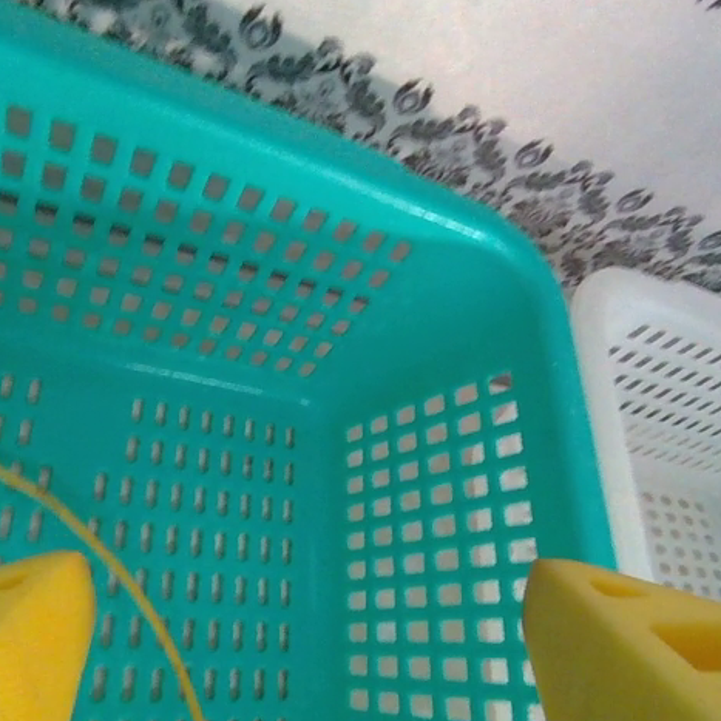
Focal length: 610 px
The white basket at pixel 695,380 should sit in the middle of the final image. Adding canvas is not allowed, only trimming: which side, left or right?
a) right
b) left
b
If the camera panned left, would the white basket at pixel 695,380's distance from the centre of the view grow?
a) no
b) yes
b
